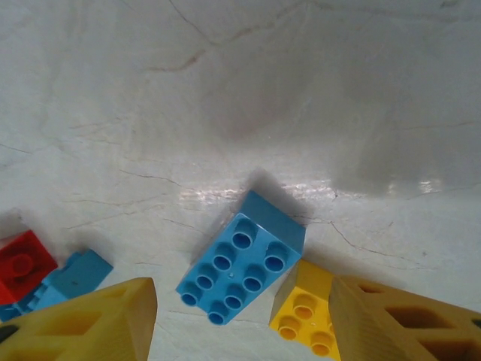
Give me the depth of the blue lego seen at (x=240, y=267). Use a full sentence.
=> The photo places the blue lego seen at (x=240, y=267) at a depth of 131 mm.
gap between jaw tips and the yellow lego seen at (x=304, y=312)? Use a full sentence.
=> Measured at the fingertips, my distance to the yellow lego seen at (x=304, y=312) is 53 mm.
